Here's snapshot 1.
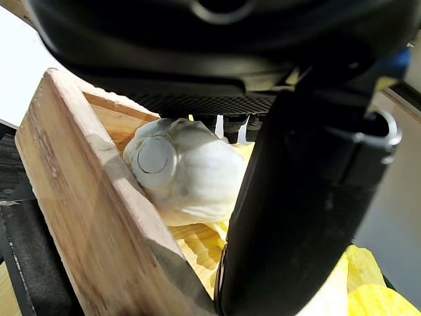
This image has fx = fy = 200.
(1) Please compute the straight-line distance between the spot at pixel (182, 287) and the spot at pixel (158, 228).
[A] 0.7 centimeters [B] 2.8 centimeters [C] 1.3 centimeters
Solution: B
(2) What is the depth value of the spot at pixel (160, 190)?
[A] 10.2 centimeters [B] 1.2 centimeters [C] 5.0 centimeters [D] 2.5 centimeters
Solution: A
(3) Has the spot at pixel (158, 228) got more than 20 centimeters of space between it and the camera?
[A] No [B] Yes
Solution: A
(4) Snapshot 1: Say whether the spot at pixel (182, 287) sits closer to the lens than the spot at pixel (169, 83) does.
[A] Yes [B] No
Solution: B
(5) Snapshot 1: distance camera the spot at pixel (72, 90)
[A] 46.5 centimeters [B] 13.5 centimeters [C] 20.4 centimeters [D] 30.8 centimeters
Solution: B
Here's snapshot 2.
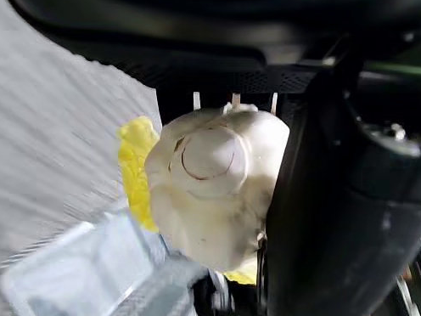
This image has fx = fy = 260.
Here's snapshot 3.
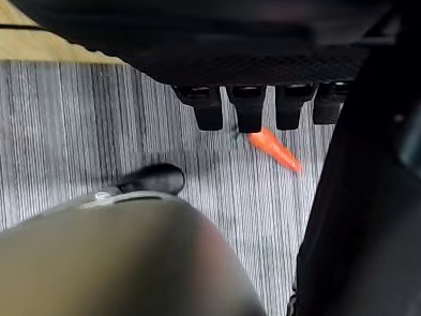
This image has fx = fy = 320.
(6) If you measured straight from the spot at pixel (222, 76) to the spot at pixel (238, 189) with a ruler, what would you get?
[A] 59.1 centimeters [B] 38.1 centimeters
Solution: A
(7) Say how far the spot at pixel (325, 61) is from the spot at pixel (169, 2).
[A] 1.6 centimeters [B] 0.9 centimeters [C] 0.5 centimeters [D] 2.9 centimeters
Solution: D
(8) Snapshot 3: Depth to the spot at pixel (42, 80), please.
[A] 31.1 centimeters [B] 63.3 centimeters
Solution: B
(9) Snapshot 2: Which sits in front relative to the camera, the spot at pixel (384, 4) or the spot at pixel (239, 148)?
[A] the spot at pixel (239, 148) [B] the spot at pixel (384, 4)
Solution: B
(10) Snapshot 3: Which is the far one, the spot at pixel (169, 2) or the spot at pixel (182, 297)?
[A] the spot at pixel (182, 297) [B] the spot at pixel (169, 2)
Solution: A
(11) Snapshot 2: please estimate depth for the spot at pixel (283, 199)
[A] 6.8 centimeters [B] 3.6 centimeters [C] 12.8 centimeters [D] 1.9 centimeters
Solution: A
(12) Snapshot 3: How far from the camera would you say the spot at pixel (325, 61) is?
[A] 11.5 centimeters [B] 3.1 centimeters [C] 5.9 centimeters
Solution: C
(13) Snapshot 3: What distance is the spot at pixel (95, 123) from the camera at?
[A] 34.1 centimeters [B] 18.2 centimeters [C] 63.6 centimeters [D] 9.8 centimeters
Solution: C
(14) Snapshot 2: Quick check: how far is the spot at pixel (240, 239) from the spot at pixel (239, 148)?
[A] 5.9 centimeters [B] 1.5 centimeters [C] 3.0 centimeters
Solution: C
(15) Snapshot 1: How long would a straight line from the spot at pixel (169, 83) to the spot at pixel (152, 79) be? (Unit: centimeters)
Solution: 0.5 centimeters
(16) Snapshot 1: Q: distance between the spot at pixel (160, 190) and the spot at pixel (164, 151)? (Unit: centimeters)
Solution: 2.0 centimeters
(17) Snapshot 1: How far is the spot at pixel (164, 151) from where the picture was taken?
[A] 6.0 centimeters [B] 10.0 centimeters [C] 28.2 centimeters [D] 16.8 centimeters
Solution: B
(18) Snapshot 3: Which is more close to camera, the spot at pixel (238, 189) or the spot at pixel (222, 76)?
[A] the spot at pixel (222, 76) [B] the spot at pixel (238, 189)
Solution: A
